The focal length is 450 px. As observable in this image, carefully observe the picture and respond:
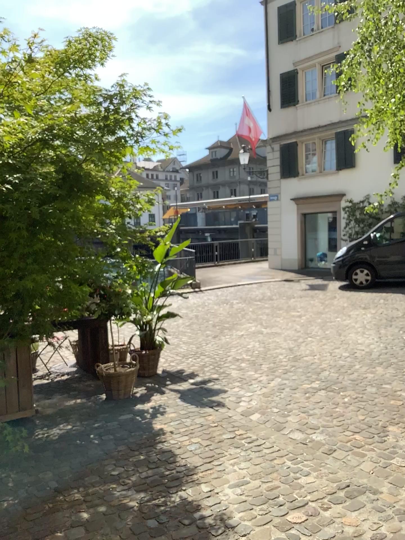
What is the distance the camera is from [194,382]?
191 inches

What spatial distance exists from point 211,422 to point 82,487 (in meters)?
1.29

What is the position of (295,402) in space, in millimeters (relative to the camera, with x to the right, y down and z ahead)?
(832, 1216, 4102)

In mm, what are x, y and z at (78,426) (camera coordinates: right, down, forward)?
(-1053, 1325, 3812)

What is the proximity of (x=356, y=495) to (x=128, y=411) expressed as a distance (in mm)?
2173

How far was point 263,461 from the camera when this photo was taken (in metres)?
3.05

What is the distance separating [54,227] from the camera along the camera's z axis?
2850 mm

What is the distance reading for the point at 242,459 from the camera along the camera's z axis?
310cm

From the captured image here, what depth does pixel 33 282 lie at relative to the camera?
2766 mm

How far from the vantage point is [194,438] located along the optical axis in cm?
348

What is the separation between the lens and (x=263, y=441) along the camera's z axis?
11.1ft

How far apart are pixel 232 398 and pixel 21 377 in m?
1.91

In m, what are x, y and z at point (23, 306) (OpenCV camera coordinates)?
(-1.15, 0.24, 2.90)

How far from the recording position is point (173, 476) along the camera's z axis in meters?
2.91

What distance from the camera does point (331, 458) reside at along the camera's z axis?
3055 mm
